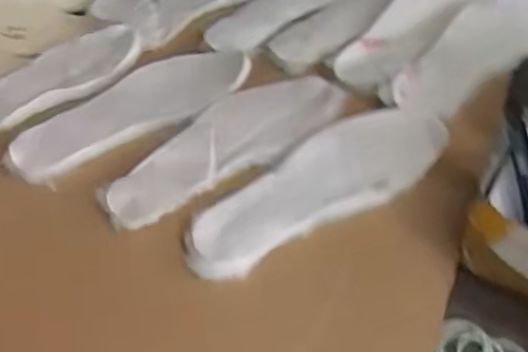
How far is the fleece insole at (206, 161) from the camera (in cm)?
62.9
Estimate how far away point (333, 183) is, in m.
0.579
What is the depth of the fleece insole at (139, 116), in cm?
65.8
